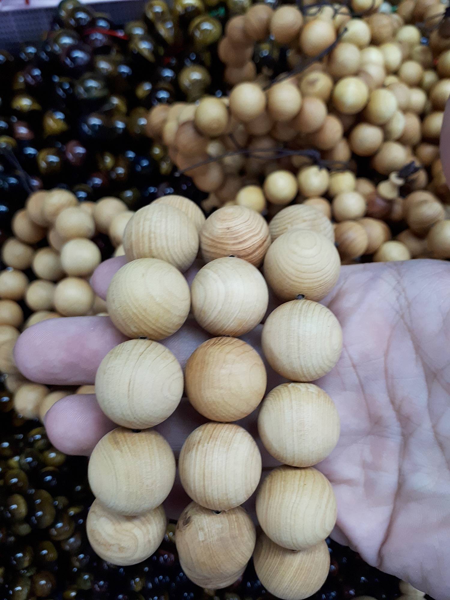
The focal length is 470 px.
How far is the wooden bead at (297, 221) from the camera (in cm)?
14.3
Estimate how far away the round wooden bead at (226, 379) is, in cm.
11.4
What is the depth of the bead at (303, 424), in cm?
11.6
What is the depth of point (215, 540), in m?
0.108
